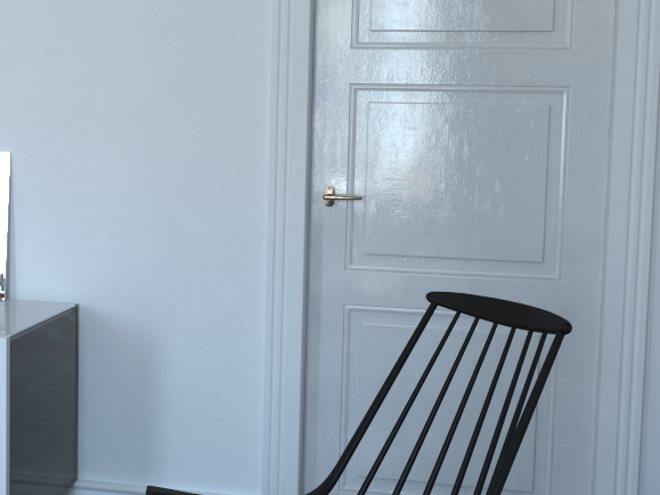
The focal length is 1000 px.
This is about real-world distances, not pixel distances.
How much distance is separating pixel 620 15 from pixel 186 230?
1.50m

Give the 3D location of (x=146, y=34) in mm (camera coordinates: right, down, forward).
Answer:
(-603, -699, 3236)

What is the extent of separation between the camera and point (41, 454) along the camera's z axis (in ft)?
30.5

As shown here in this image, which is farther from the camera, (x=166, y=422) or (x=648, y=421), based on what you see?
(x=166, y=422)

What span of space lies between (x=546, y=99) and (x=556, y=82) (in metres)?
0.06

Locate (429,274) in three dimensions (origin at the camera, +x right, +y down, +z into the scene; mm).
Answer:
(316, 84, 3269)

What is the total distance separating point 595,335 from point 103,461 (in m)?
1.68

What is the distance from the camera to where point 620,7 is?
3.01 metres

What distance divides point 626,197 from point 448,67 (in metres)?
0.67

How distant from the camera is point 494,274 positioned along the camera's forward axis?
128 inches

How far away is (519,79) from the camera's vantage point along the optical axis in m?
3.15

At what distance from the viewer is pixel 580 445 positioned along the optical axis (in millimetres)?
3269

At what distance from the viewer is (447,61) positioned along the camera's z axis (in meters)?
3.18

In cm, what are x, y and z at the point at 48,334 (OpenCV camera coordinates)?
(-272, 84, 956)

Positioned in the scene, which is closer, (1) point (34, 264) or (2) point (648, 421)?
(2) point (648, 421)

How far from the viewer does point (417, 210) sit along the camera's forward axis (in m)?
3.24

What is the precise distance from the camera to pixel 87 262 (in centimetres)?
336

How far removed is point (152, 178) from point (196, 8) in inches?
22.7

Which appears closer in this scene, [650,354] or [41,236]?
[650,354]

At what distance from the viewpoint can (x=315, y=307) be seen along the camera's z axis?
3.33 metres

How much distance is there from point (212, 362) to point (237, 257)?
1.19 feet
